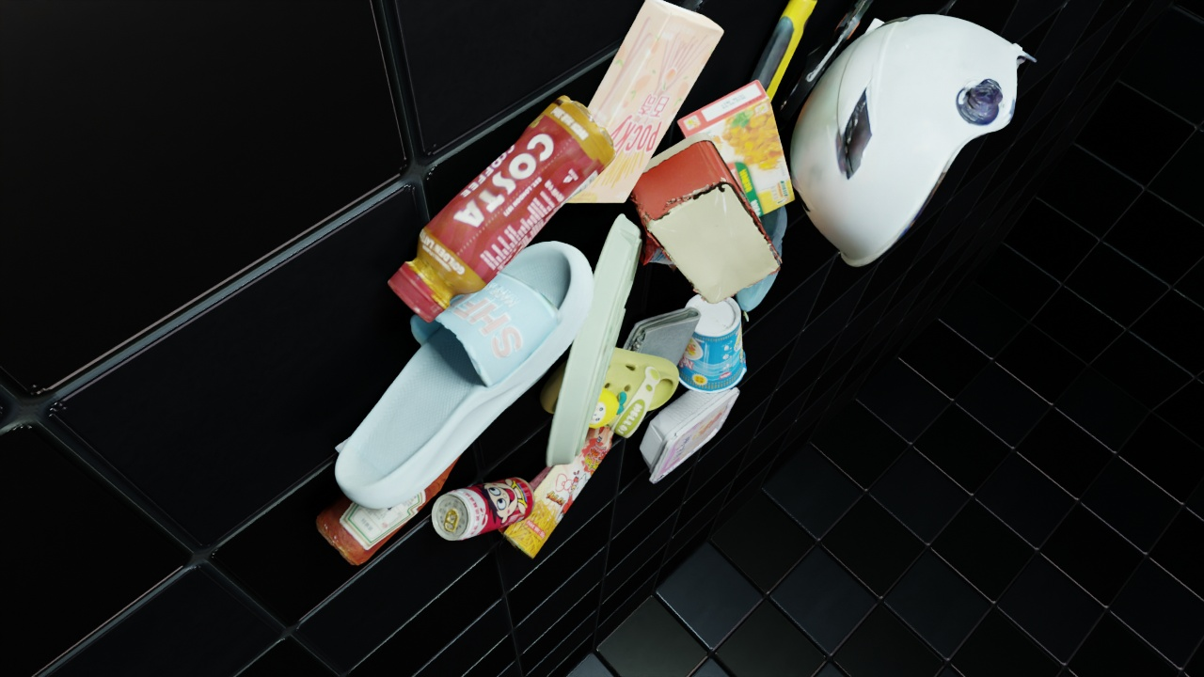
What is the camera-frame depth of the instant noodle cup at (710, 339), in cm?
110.2
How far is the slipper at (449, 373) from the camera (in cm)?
63.4
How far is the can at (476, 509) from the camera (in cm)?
96.3
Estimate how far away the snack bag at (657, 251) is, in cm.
84.7
